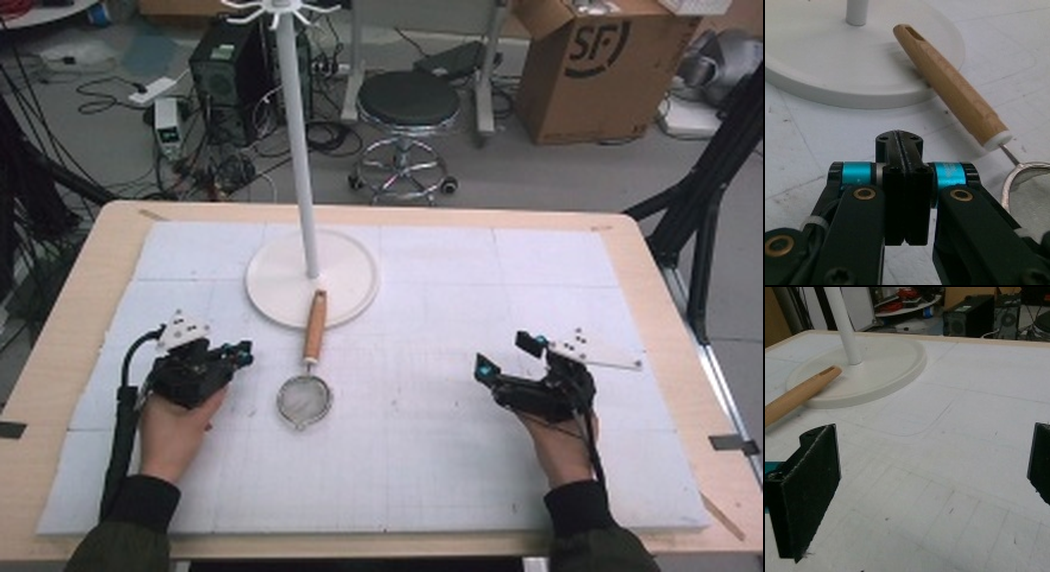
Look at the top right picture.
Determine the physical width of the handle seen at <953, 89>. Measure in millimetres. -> About 20 millimeters.
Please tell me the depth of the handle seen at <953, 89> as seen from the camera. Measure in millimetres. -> About 171 millimeters.
